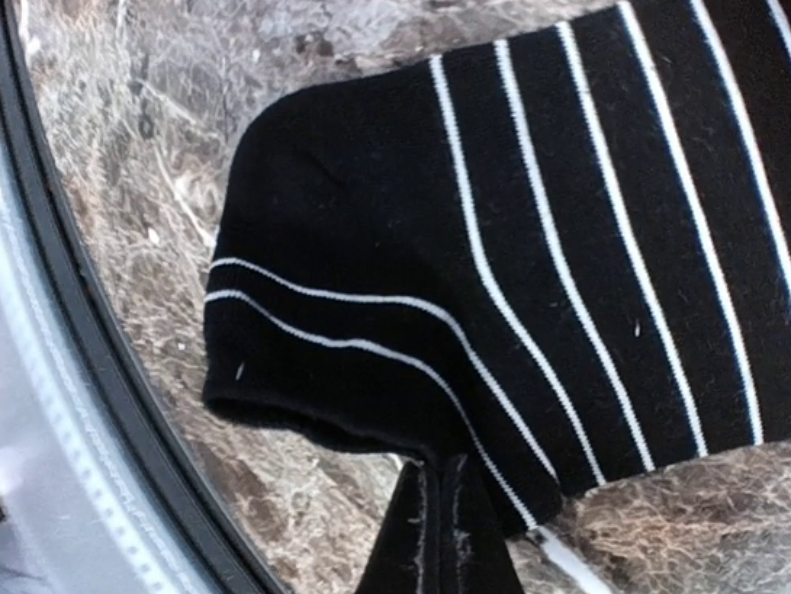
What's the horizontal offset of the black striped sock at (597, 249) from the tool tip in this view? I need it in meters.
0.027 meters to the right
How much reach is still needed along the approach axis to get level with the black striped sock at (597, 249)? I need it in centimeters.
around 1.4 centimeters
